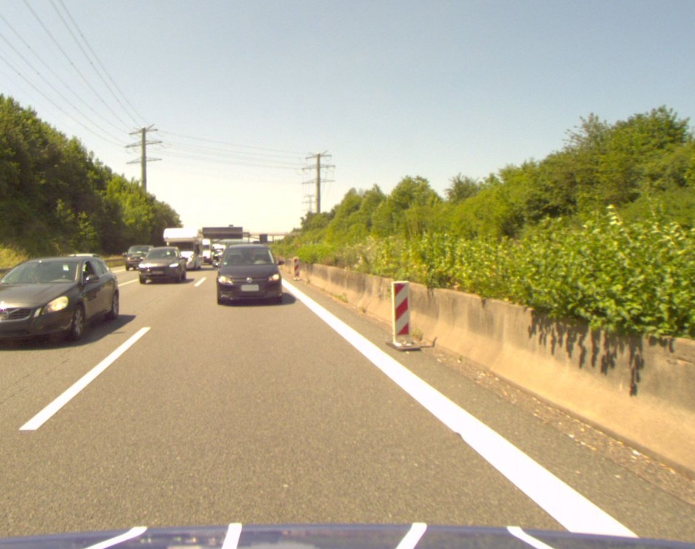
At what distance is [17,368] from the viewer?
7028 millimetres

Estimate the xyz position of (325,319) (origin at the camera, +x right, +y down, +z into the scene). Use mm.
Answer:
(-590, 971, 11901)

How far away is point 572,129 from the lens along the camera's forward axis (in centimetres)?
5019

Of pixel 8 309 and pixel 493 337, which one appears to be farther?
pixel 8 309

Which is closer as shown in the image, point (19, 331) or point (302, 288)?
point (19, 331)

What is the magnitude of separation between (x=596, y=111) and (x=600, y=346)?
51.5 metres

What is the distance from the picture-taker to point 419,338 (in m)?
8.86

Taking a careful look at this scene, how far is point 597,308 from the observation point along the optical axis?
195 inches

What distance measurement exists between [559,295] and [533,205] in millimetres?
50596

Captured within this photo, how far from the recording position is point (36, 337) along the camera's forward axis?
7711 mm

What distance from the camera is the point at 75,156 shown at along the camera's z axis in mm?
56858

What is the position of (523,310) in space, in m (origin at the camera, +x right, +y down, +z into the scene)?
(1.60, 0.34, 5.76)

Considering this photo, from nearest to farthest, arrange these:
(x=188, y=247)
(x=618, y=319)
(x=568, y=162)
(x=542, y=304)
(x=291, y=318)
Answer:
1. (x=618, y=319)
2. (x=542, y=304)
3. (x=291, y=318)
4. (x=188, y=247)
5. (x=568, y=162)

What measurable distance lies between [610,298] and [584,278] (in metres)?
0.75

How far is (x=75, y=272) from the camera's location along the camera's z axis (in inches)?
385

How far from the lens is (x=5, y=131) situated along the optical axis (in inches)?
1664

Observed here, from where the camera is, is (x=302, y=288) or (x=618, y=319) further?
(x=302, y=288)

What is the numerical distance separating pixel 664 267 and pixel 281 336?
20.5ft

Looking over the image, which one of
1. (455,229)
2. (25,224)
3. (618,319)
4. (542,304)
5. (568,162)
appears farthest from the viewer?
(455,229)

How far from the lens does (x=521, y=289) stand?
254 inches

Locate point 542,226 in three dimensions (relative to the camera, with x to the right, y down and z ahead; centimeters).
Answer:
(1623, -439, 5231)

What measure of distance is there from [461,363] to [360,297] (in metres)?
6.30

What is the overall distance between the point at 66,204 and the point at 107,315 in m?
51.5
